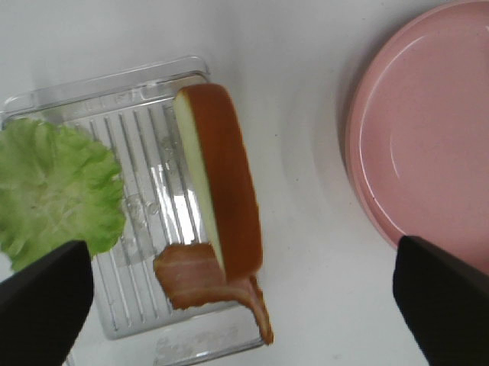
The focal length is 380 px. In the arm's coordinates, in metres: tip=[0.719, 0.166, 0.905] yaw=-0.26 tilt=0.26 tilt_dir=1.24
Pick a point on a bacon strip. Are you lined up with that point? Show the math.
Bacon strip: pixel (191, 276)
Where the gripper would land: (238, 223)
Gap right in the image ≈ -0.032 m
Gap up in the image ≈ -0.072 m
Image right, in the arm's axes = (cos(yaw), sin(yaw)) = (cos(-0.26), sin(-0.26)) = (0.966, -0.257)
Image up, in the arm's axes = (-sin(yaw), cos(yaw)) = (0.257, 0.966)
Move = gap right · image right + gap up · image up = -0.032 · (0.966, -0.257) + (-0.072) · (0.257, 0.966) = (-0.049, -0.061) m
Goal = tip + move = (0.719, 0.166) + (-0.049, -0.061) = (0.670, 0.105) m
Length of the move = √((-0.049)² + (-0.061)²) = 0.078 m
Lined up (within 0.02 m)? 0.078 ≥ 0.02, so no
